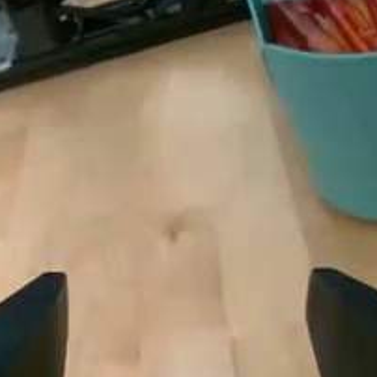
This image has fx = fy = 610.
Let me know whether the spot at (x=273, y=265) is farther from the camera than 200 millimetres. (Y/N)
Y
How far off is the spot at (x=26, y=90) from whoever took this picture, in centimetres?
~52.8 centimetres
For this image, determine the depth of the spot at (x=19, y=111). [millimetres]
~506 millimetres
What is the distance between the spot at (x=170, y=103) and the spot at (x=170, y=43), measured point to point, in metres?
~0.088 metres
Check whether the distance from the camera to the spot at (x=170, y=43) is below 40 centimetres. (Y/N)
N
